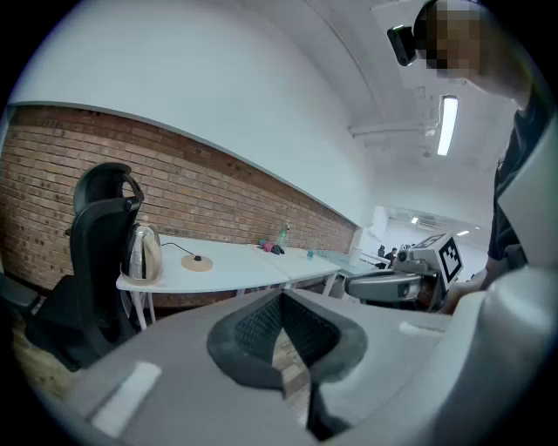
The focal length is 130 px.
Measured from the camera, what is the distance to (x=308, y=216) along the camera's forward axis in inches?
69.19

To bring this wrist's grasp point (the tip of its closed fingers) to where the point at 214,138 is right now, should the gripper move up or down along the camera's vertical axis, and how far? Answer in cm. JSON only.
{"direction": "up", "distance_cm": 60.8}

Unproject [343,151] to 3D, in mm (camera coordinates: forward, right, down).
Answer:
(1846, 991, -1145)

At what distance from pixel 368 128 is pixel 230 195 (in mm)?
2362

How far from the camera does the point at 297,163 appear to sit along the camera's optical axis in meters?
1.261

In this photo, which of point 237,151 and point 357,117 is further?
point 357,117

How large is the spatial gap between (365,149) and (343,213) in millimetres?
1787

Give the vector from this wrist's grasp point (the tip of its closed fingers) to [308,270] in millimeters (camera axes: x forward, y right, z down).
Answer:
(873, 195, 327)

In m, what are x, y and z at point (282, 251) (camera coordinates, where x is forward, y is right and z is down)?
(1.227, -0.002, 0.278)

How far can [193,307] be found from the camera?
0.945 metres

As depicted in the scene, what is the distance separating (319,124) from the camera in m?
1.370

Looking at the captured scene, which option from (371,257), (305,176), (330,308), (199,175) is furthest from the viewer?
(371,257)

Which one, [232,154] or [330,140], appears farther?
[330,140]

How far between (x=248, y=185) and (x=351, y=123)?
2277mm

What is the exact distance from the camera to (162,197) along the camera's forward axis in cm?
70.3

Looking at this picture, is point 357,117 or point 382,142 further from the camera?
point 382,142

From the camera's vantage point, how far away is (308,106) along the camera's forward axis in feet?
3.930

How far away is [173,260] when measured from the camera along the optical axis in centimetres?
52.5

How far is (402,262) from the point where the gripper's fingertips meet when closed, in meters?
0.212

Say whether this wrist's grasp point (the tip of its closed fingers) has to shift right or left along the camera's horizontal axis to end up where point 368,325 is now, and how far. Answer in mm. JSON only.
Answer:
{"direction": "right", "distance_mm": 33}

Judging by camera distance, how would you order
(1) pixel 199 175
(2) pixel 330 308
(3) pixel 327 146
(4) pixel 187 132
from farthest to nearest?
1. (3) pixel 327 146
2. (1) pixel 199 175
3. (4) pixel 187 132
4. (2) pixel 330 308

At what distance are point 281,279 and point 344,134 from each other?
7.556ft

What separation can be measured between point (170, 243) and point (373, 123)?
302.8 centimetres

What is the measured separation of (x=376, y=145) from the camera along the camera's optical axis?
230.2 centimetres

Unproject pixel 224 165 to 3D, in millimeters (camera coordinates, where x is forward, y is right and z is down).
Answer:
(945, -458, -448)

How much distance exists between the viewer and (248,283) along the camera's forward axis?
23.04 inches

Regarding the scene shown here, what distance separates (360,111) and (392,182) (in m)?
2.118
